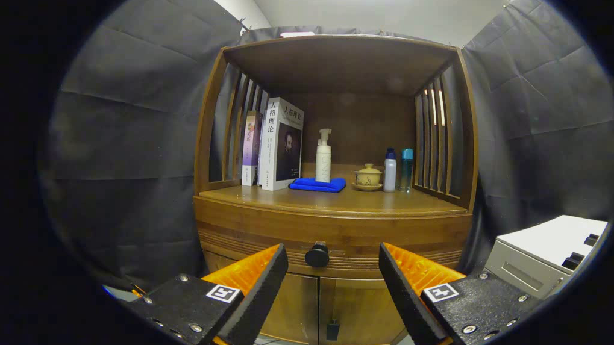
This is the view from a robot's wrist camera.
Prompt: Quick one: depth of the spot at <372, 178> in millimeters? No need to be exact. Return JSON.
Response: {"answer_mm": 519}

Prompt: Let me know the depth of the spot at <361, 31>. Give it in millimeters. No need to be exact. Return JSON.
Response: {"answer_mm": 1085}

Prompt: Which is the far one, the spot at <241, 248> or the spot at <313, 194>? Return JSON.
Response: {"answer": "spot at <313, 194>"}

